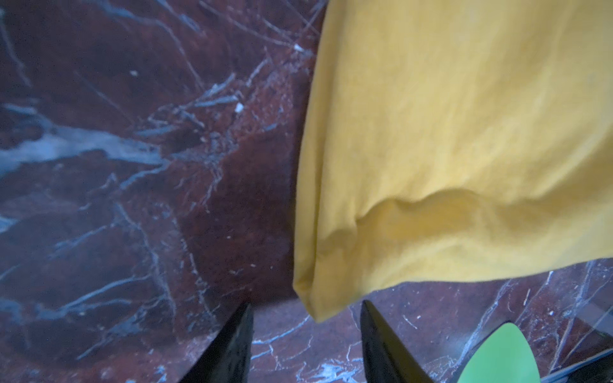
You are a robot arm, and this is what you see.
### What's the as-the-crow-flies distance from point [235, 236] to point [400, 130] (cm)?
I'd say 7 cm.

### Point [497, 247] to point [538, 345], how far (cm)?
About 20 cm.

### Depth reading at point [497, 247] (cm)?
Approximately 9 cm.

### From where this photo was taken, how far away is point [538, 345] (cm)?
That's 19 cm.

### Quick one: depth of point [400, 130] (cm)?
Looks like 8 cm.

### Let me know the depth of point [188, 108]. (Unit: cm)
7 cm from the camera.

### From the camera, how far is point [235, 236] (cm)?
The camera is 8 cm from point [235, 236].

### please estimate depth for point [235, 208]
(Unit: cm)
Around 8 cm.

